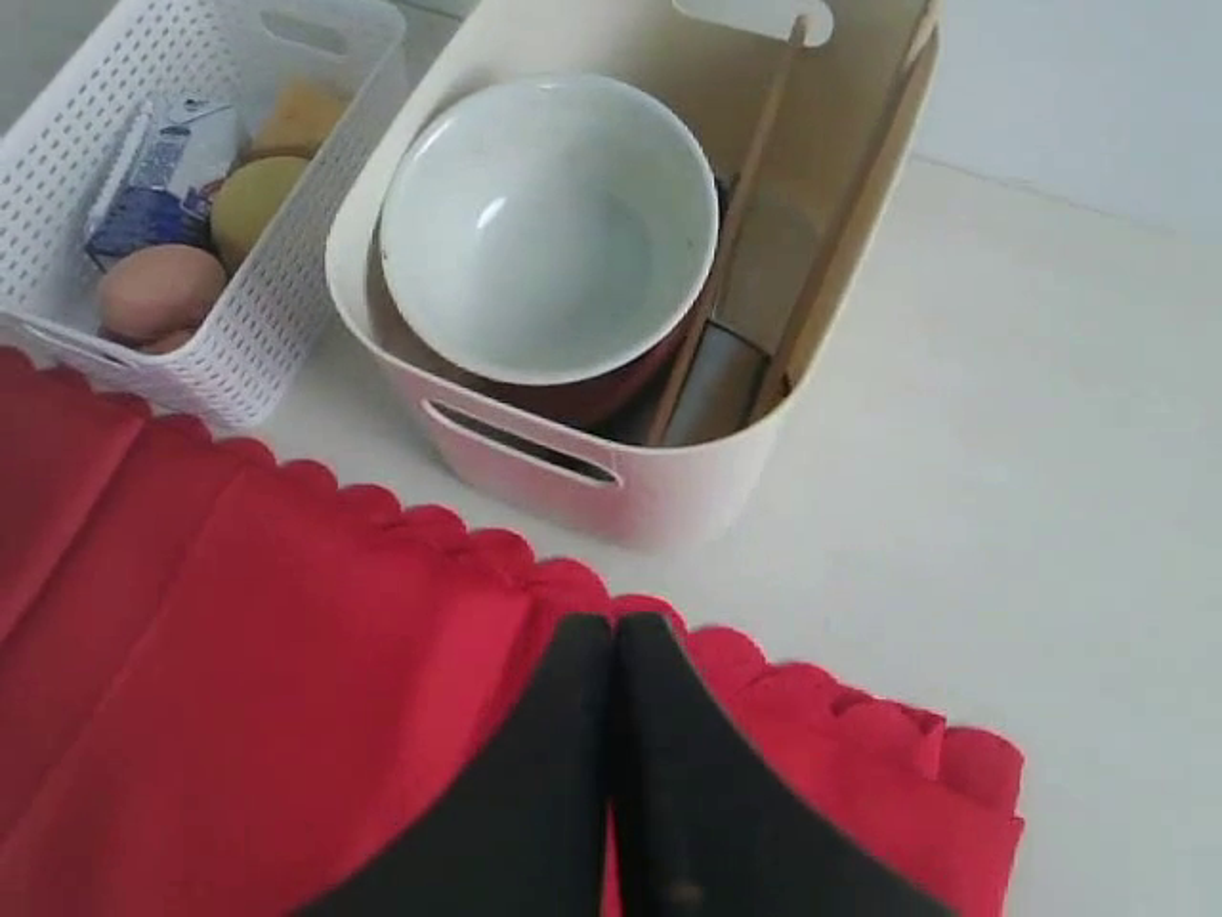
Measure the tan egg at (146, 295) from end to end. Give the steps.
Real size ~ 5.6 cm
Edges: (101, 311), (222, 269)
Size in the image = sqrt((222 - 101)**2 + (311 - 269)**2) = 128 px
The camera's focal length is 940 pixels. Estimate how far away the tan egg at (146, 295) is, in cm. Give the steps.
Distance = focal length * real size / size in the image = 940 * 5.6 / 128 = 41.1 cm
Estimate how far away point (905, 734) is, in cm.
38.5
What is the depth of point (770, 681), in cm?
40.0
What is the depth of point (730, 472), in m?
0.33
